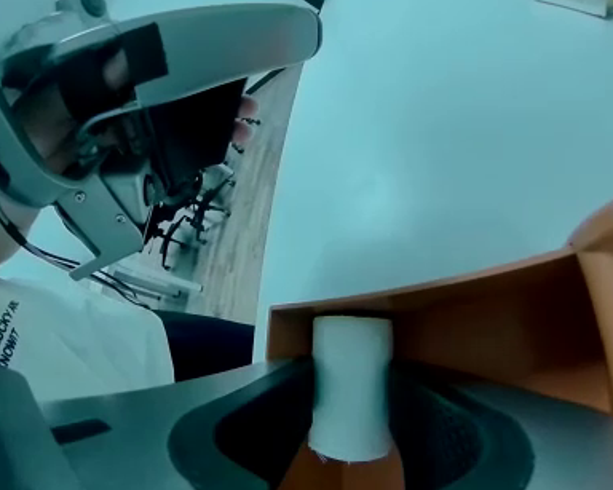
**What is the distance between the camera and the white table at (x=478, y=130) in centimeters?**
around 13.2 cm

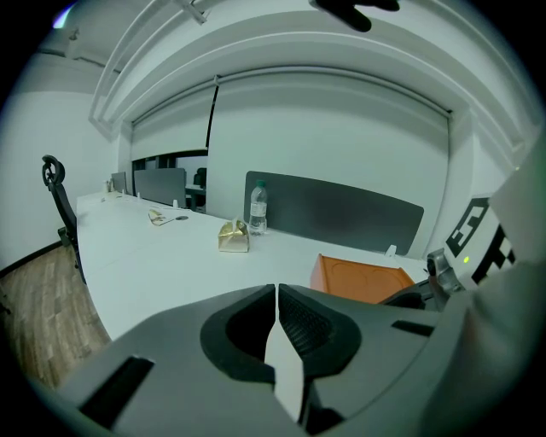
**What is the distance between the camera and the white bench at (x=170, y=255) in centimeters?**
around 31.4 cm

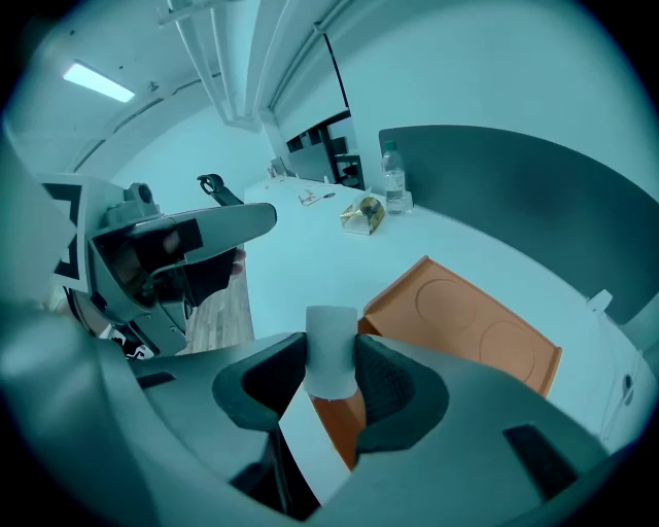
**What is the distance between the camera and the flat orange cardboard box at (x=469, y=321) in centimeters?**
around 15.0 cm

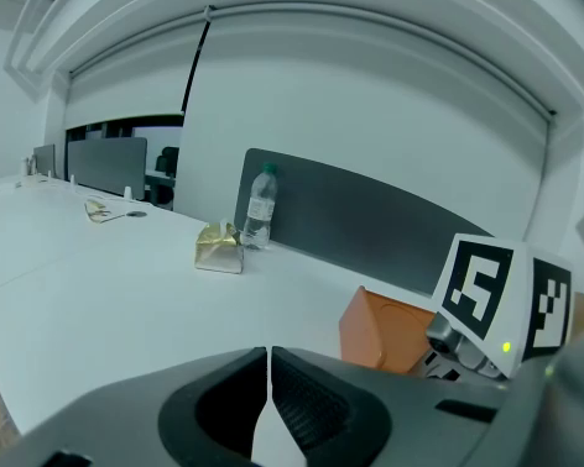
**What is the distance between the camera and the gold packet at (x=220, y=248) in centimeters?**
around 32.9 cm

